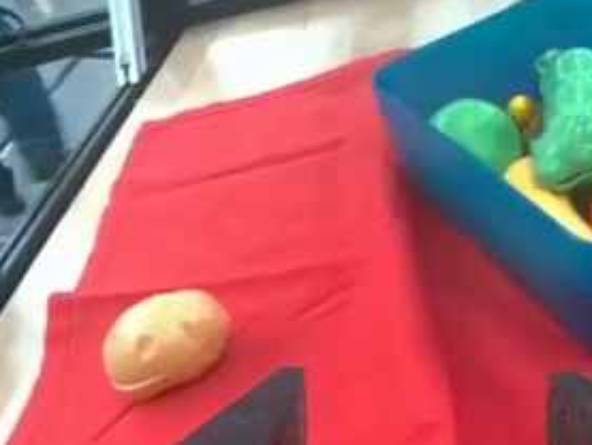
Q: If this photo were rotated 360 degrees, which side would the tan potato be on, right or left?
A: left
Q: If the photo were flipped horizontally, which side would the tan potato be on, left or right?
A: right
